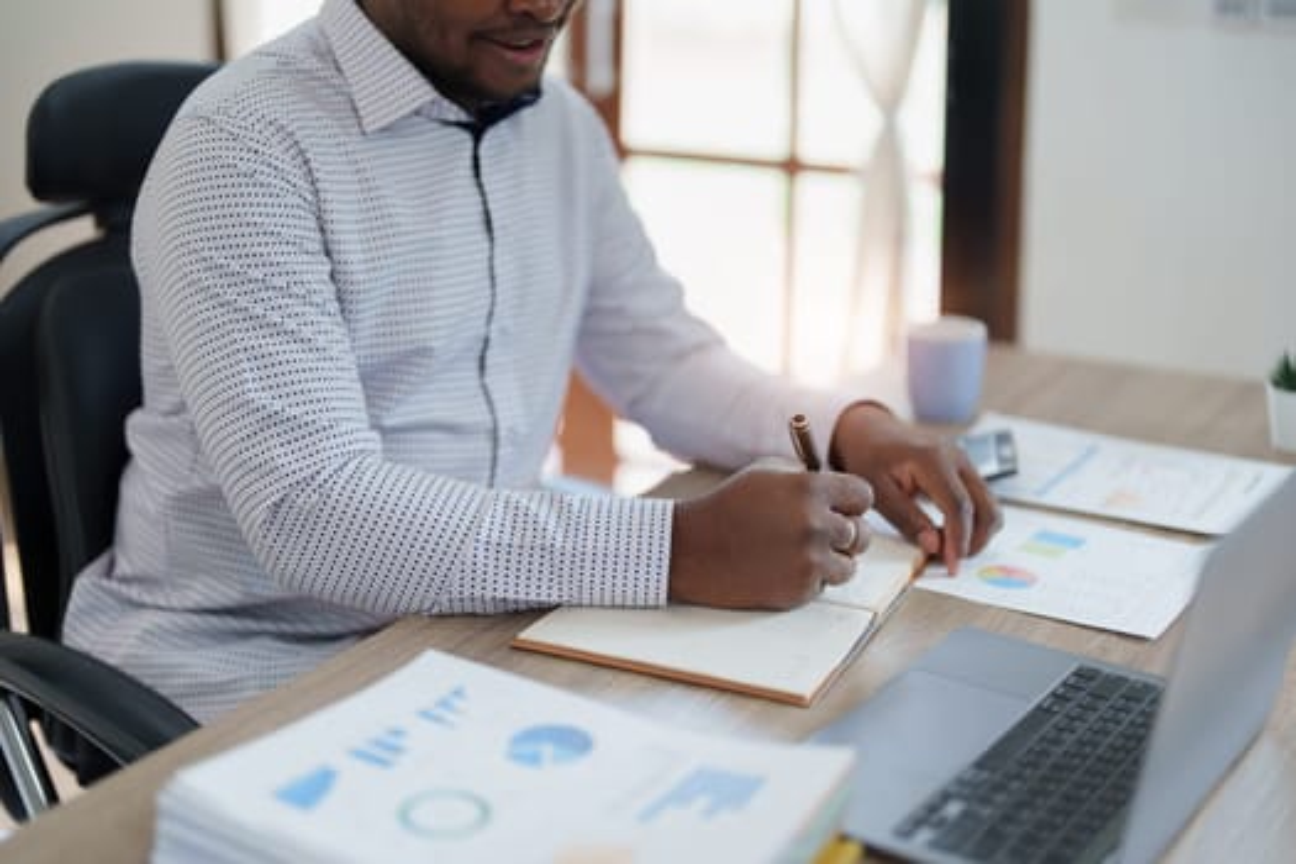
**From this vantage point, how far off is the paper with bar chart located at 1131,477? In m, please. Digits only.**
2.27

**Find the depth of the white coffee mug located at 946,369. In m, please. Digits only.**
2.39

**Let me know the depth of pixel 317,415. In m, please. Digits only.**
1.98

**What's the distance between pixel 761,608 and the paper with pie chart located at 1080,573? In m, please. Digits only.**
0.27

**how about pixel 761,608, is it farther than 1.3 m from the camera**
yes

